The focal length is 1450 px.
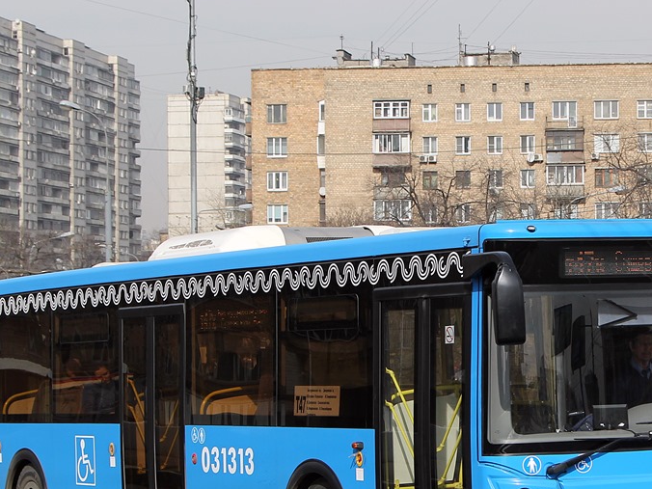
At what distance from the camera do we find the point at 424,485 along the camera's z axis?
9648mm

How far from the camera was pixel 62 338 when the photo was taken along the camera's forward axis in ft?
47.4

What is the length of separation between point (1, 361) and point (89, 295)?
2.09 meters

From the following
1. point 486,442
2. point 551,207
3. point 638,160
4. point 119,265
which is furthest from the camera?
point 551,207

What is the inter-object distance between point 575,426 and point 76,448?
254 inches

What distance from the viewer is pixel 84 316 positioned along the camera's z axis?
14.1 metres

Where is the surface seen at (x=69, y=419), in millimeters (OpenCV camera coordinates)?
(-2510, 1712, 14305)

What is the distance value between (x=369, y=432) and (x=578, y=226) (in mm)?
2091

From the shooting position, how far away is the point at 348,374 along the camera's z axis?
10481 mm

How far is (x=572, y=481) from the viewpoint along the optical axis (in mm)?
9089

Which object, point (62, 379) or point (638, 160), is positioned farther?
point (638, 160)

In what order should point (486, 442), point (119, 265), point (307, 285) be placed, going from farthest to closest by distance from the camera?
point (119, 265) → point (307, 285) → point (486, 442)

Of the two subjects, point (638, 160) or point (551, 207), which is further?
point (551, 207)

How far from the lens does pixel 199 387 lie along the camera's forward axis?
40.5ft

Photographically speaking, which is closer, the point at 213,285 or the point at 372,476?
the point at 372,476

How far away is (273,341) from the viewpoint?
1137 centimetres

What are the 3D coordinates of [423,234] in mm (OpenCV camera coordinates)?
(672, -66, 9965)

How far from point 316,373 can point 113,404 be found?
3359 mm

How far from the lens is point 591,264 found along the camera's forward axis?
30.9ft

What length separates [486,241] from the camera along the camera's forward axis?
938 cm

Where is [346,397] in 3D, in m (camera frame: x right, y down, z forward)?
(0.15, 1.11, 10.49)

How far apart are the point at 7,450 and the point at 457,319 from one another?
751cm

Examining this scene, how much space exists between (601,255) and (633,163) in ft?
135
